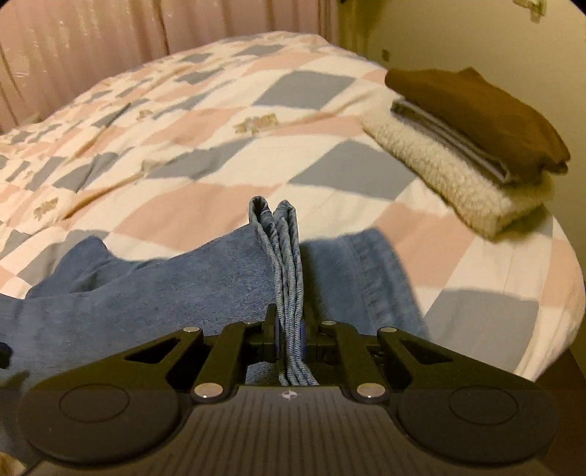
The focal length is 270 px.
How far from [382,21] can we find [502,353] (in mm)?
2159

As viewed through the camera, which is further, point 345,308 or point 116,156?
point 116,156

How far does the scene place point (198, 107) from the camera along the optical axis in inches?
20.27

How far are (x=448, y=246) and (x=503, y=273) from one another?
0.075 m

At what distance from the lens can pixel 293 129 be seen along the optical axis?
0.429 m

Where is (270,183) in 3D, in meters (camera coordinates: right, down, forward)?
(-0.022, -0.083, 0.347)

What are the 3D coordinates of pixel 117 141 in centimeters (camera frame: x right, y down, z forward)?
(-38.6, -24.1, 49.9)

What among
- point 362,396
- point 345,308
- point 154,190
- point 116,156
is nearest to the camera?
point 362,396

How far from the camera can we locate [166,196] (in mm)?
344

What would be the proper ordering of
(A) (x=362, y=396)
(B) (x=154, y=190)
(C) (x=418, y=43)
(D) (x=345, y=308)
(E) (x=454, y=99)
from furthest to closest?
(C) (x=418, y=43), (B) (x=154, y=190), (E) (x=454, y=99), (D) (x=345, y=308), (A) (x=362, y=396)

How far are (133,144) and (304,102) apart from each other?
0.356m

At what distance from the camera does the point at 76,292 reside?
0.226 m

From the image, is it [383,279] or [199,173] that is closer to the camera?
[383,279]

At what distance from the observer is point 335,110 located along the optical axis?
46.9 cm

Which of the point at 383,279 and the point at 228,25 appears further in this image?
the point at 228,25

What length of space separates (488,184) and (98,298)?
17.04 inches

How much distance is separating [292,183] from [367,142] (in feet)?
0.520

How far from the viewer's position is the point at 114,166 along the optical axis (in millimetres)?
434

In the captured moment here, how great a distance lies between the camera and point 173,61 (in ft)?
2.775

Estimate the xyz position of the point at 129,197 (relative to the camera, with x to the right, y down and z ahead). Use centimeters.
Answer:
(-23.8, -7.5, 35.7)

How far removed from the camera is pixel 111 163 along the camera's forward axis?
447 mm

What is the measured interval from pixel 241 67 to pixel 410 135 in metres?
0.480

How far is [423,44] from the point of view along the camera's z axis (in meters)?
1.182
